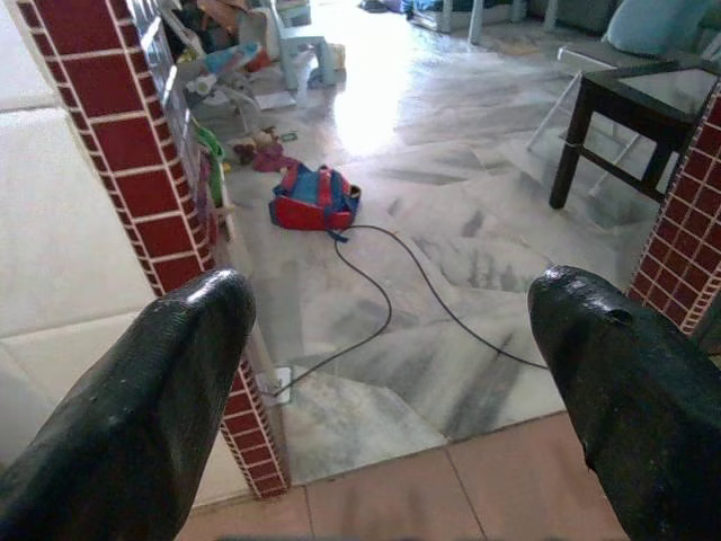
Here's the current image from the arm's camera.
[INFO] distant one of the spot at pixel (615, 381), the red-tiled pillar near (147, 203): the red-tiled pillar near (147, 203)
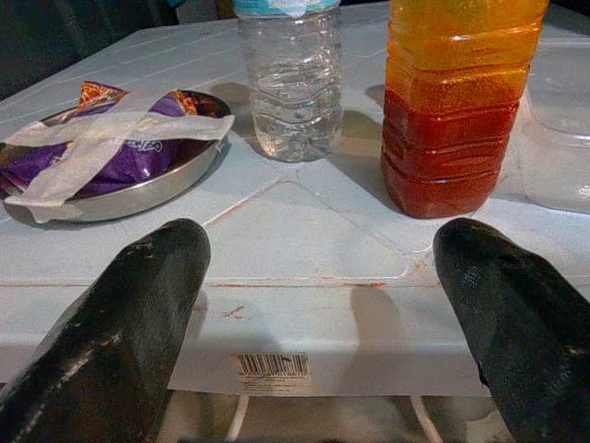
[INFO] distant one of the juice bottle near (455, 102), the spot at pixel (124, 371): the juice bottle near (455, 102)
